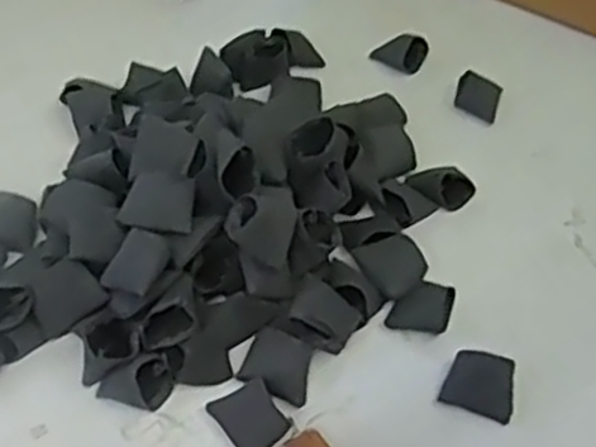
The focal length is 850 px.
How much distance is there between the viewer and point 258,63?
0.645m

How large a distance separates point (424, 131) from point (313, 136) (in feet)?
0.515

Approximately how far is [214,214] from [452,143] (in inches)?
8.50

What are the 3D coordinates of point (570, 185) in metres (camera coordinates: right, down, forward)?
(0.197, -0.028, 0.627)

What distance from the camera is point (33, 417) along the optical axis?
47.3cm

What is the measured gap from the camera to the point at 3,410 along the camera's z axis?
47.3 centimetres

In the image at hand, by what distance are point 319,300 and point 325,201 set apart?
6.3 centimetres

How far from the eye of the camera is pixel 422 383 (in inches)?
20.17

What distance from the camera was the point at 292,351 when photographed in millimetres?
500

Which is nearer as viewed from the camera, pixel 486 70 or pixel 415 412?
pixel 415 412

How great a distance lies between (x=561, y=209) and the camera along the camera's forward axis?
61.8 centimetres

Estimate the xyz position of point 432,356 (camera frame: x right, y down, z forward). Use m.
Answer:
(0.082, 0.082, 0.526)

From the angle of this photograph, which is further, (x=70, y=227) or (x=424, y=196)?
(x=424, y=196)

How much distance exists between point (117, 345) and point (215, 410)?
0.070 meters

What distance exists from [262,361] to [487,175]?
233 millimetres

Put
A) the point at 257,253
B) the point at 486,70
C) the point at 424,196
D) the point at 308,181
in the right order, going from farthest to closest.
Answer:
the point at 486,70, the point at 424,196, the point at 308,181, the point at 257,253

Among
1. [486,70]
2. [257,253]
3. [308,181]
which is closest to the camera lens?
[257,253]

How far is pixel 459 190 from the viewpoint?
0.599 m

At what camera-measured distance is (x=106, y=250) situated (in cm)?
49.4

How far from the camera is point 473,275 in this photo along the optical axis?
568mm

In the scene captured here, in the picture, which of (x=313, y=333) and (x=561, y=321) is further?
(x=561, y=321)

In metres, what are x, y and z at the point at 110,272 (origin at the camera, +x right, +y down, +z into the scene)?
(-0.108, 0.029, 0.488)

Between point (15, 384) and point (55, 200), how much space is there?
0.112m
